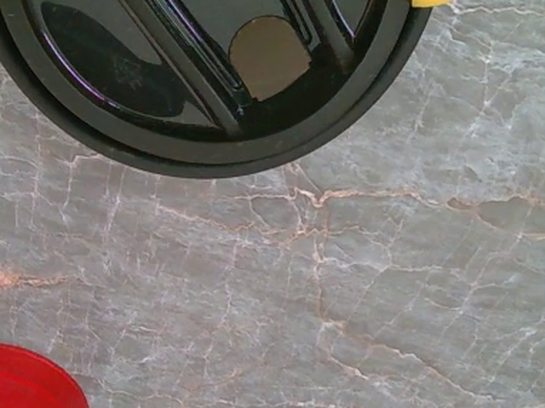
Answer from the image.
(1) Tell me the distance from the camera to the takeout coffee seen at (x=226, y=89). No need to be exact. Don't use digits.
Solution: Ten centimetres
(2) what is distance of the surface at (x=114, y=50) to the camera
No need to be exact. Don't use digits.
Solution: Nine centimetres
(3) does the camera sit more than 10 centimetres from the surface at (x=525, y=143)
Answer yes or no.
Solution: Yes
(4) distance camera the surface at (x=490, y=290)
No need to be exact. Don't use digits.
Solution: Twenty-seven centimetres
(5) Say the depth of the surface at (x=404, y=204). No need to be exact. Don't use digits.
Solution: Twenty-five centimetres
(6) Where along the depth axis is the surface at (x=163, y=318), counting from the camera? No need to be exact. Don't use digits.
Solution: Twenty-seven centimetres
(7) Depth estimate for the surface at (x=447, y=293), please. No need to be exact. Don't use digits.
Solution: Twenty-seven centimetres
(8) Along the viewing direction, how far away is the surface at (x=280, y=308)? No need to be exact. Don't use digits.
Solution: Twenty-seven centimetres
